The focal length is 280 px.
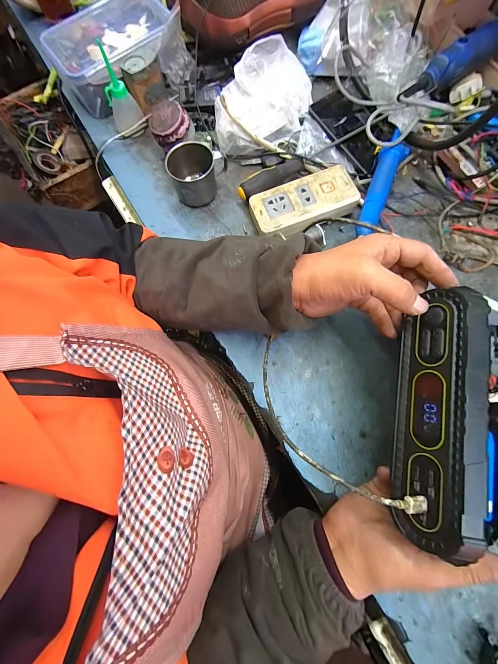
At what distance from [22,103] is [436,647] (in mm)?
1173

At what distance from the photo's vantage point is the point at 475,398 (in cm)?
22.7

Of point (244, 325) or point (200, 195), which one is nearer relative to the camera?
point (244, 325)

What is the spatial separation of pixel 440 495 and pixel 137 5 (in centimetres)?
80.3

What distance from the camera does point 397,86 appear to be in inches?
17.02

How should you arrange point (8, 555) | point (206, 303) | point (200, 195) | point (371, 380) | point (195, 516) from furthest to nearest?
point (200, 195) > point (371, 380) > point (206, 303) > point (195, 516) > point (8, 555)

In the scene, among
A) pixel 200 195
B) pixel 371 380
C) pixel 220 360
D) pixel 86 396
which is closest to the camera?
pixel 86 396

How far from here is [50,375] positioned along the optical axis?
6.84 inches

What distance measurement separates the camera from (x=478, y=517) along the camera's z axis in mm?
214

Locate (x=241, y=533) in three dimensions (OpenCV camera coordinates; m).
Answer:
(-0.012, 0.259, 0.365)

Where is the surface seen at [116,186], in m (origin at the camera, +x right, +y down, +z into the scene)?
(-0.239, -0.261, 0.472)

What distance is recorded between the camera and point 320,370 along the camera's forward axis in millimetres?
379

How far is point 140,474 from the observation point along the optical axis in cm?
17.2

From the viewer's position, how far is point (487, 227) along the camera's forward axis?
1.425ft

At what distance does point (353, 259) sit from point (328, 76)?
19.02 inches

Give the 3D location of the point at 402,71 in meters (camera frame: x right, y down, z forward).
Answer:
(0.233, -0.402, 0.431)

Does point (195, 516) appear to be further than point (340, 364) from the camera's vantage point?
No

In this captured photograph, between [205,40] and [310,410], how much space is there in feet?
2.073

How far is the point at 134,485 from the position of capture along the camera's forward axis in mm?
165

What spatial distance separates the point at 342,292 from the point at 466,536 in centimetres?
19.9

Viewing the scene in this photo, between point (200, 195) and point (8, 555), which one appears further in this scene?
point (200, 195)

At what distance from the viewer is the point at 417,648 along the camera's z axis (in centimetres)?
30.8

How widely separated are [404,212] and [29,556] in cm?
55.9
